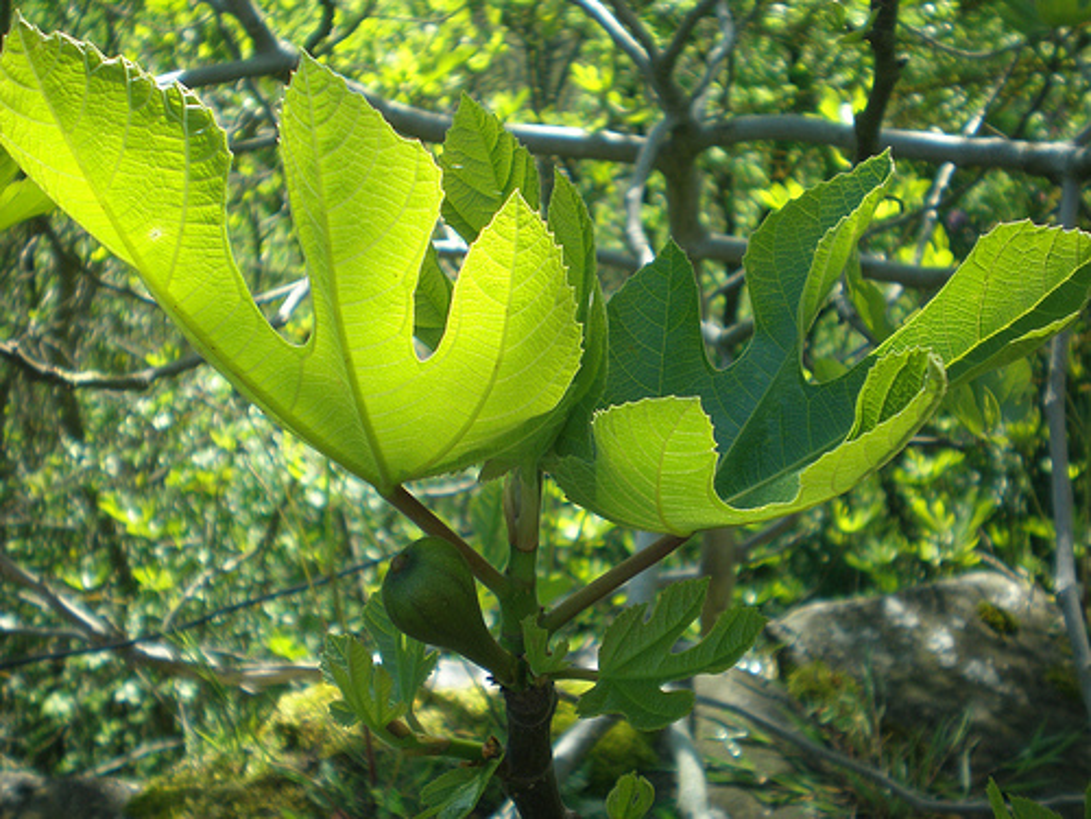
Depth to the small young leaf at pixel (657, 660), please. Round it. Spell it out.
Fourteen inches.
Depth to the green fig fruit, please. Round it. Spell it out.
Thirteen inches.
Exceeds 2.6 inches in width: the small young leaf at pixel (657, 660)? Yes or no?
No.
